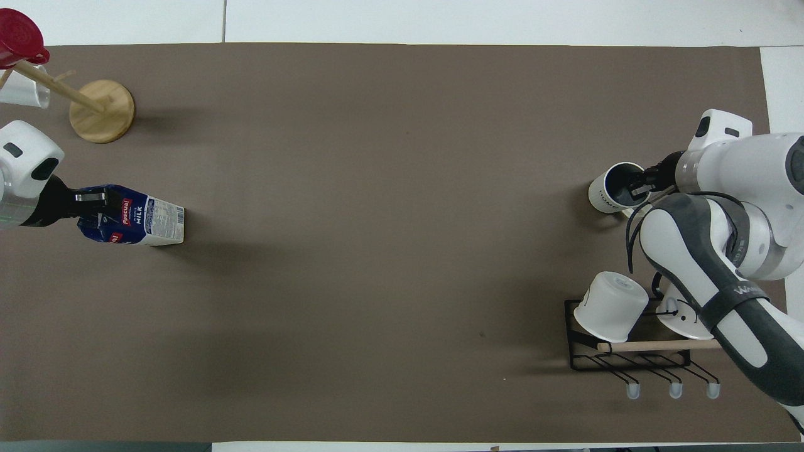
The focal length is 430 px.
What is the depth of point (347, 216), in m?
0.86
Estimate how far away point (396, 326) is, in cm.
83.9
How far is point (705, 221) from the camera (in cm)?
48.5
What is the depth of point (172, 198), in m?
0.86
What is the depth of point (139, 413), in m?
0.81
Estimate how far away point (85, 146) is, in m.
0.88
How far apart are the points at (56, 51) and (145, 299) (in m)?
0.57
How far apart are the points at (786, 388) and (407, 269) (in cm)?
57.3
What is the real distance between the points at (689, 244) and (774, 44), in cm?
73.5
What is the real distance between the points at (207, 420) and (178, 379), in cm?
9.4
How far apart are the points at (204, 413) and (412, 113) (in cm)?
70.5
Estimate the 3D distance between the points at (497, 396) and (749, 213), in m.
0.52
